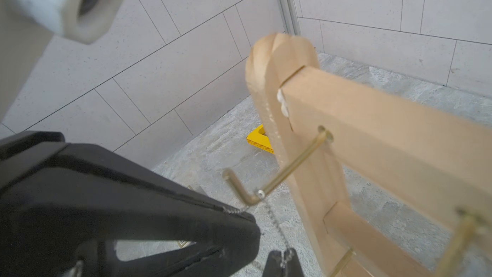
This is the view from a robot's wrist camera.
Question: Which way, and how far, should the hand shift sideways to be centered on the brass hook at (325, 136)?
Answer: Right: 1.4 cm

